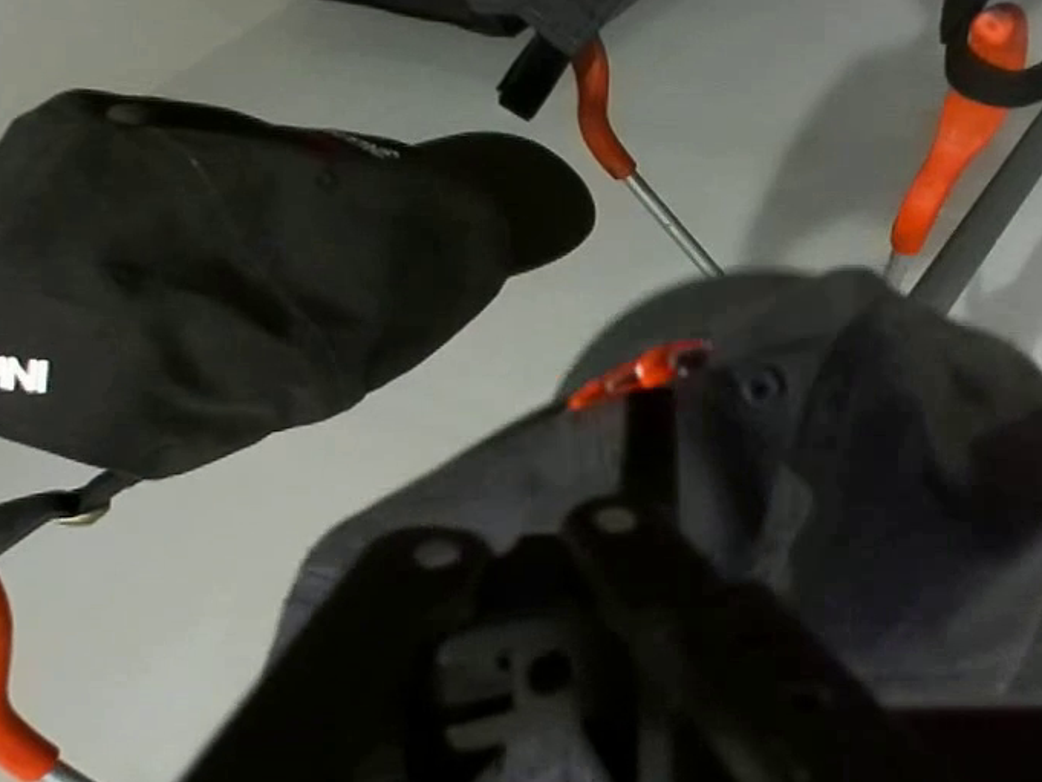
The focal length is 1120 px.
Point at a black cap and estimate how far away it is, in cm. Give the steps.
Pixel: (211, 268)
Edges: (110, 95), (257, 440)
Size in the image = sqrt((257 - 110)^2 + (440 - 95)^2) = 375 px
Real size: about 12.1 cm
Distance from the camera = focal length * real size / size in the image = 1120 * 12.1 / 375 = 36.1 cm
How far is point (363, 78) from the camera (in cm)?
147.5
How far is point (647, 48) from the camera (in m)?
1.399
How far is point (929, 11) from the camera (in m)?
1.324
